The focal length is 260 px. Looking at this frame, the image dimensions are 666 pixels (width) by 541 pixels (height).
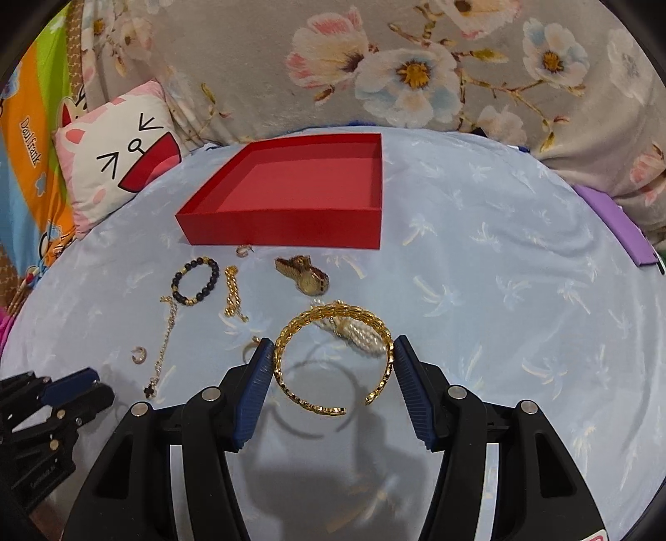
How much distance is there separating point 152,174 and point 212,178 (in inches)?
12.51

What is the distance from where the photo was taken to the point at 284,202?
34.1cm

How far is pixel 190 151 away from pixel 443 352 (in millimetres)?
761

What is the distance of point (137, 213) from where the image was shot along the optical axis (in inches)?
15.80

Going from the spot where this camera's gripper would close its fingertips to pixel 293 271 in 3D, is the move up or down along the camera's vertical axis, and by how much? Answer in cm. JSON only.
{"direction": "up", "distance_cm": 4.5}

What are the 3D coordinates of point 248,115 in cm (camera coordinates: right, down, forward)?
(-21.2, -40.4, 51.4)

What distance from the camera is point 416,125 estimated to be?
47.9 cm

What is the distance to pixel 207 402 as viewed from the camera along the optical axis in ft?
0.21

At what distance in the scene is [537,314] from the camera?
186mm

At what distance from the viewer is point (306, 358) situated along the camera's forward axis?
184 mm

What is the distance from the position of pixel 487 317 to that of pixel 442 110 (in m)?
0.47

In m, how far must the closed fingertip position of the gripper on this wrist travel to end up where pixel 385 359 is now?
0.06

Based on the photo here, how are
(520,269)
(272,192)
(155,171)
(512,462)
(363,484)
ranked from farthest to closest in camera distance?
1. (155,171)
2. (272,192)
3. (520,269)
4. (363,484)
5. (512,462)

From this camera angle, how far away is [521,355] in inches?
6.43

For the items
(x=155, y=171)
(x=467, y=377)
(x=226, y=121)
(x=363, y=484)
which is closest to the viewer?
(x=363, y=484)

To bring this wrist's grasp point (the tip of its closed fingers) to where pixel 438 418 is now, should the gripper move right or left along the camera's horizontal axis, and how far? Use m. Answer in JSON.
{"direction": "right", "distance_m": 0.029}

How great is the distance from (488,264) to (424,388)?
0.21m

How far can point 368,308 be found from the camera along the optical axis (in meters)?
0.21

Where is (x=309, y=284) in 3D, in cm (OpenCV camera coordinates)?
(-2.2, 0.4, 22.4)

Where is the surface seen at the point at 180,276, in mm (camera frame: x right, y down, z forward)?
(-174, -4, 254)

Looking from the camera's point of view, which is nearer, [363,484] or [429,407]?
[429,407]

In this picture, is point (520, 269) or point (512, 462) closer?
point (512, 462)

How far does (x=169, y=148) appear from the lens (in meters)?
0.49

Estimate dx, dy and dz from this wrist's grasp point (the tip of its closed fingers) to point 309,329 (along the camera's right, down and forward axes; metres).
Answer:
(-0.021, 0.003, 0.072)

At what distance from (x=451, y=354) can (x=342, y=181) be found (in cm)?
28.7

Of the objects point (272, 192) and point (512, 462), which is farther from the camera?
point (272, 192)

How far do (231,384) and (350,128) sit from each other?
0.55 meters
